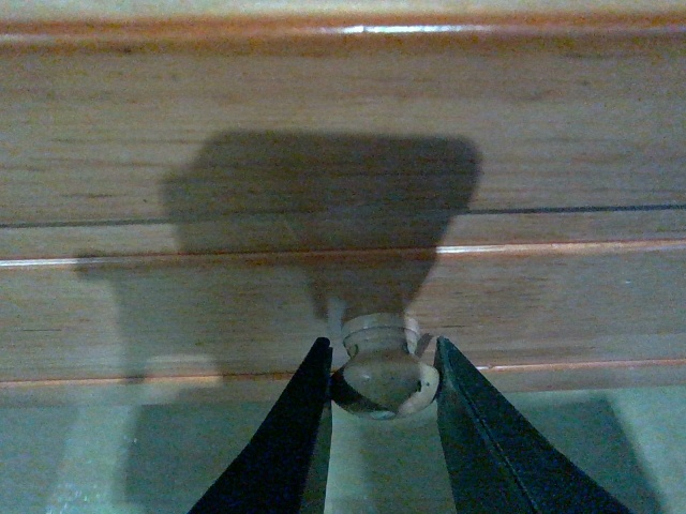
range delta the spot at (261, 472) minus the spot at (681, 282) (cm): -3.2
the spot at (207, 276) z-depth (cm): 8.4
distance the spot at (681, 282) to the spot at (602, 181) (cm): 4.6
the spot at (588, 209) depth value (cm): 7.3
